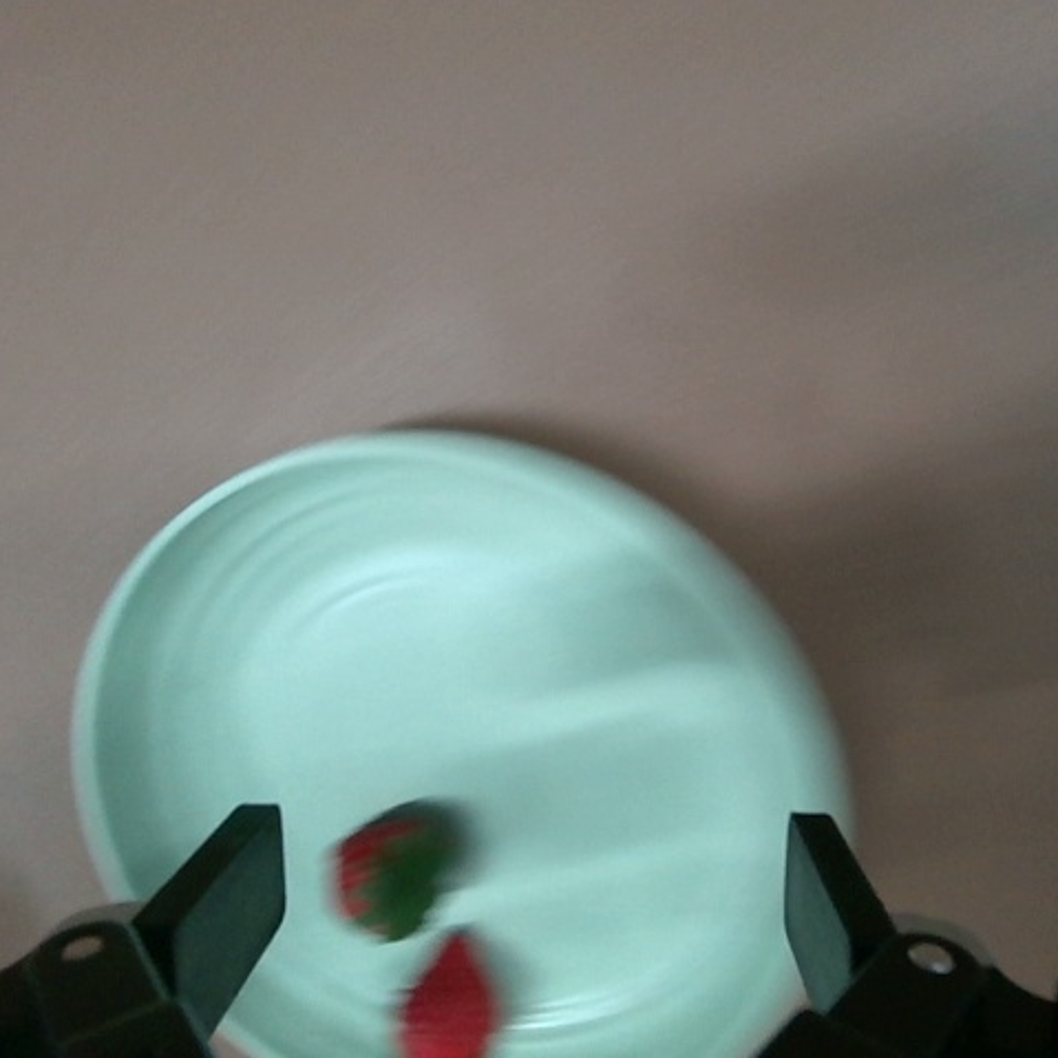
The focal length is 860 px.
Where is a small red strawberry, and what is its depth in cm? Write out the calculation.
Position in the image: (394, 864)
Edge pixels: (360, 923), (424, 802)
Span in pixels = √((424 - 360)² + (923 - 802)²) = 137 px
Actual span ≈ 3.5 cm
Depth = focal length × actual span / span in pixels = 860 × 3.5 / 137 = 22.0 cm
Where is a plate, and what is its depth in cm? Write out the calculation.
Position in the image: (389, 617)
Edge pixels: (73, 745), (836, 745)
Span in pixels = 836 - 73 = 763 px
Actual span ≈ 20.1 cm
Depth = focal length × actual span / span in pixels = 860 × 20.1 / 763 = 22.7 cm
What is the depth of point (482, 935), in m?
0.245
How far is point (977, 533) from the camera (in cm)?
20.3
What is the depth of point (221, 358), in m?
0.222
